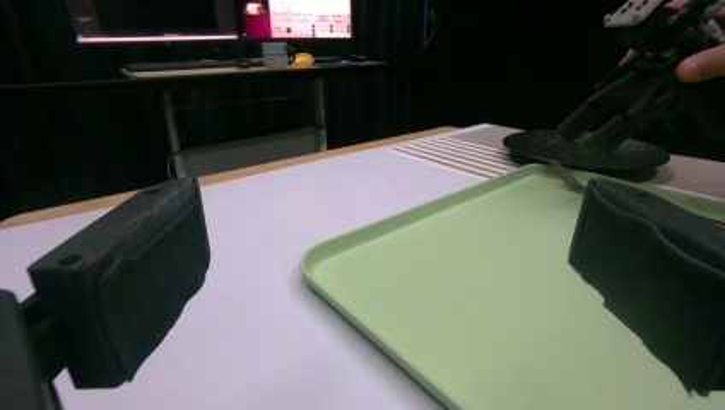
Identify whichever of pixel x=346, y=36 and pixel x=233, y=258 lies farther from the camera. pixel x=346, y=36
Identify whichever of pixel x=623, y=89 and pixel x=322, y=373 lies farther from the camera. pixel x=623, y=89
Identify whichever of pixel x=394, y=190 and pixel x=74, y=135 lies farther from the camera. pixel x=74, y=135
